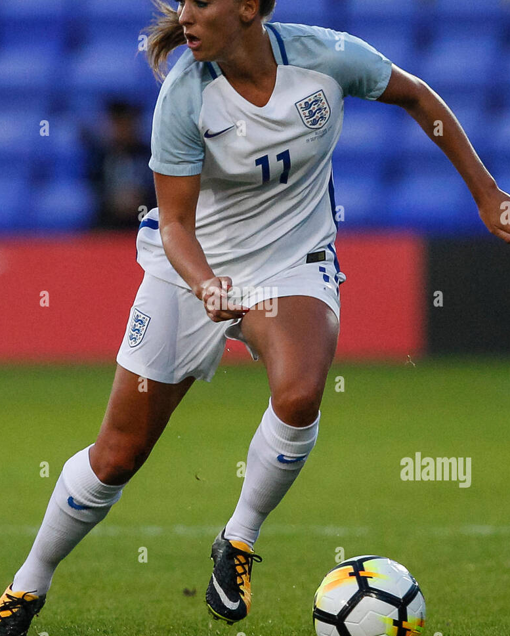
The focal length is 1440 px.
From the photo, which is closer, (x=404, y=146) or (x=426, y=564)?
(x=426, y=564)

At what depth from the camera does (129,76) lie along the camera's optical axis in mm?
15871

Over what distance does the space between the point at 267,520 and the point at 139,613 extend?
1977mm

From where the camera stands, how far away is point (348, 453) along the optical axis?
28.0 ft

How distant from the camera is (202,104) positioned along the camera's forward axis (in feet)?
14.5

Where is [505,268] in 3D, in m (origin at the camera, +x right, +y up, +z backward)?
(2.13, 0.42, -12.20)

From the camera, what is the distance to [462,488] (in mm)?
7483

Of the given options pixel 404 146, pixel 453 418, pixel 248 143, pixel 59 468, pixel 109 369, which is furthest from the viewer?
pixel 404 146

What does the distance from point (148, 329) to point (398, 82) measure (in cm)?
113

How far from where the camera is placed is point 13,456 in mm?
8473

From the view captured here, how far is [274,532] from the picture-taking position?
6.50 meters

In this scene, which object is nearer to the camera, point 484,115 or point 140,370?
point 140,370

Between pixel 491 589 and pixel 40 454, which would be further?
pixel 40 454

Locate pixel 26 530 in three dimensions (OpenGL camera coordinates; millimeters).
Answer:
(-1044, -969, -6545)

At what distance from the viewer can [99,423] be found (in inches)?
370

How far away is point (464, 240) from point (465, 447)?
3.98 metres

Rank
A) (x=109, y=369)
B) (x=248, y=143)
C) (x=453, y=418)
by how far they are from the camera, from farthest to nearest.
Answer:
(x=109, y=369) → (x=453, y=418) → (x=248, y=143)

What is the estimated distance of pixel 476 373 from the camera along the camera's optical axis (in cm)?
1186

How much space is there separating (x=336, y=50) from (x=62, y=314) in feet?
27.2

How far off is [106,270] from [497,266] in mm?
3351

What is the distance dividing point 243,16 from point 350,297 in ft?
26.8

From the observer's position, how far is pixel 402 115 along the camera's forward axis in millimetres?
15769

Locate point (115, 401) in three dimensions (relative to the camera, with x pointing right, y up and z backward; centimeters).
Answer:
(-44, -26, -452)
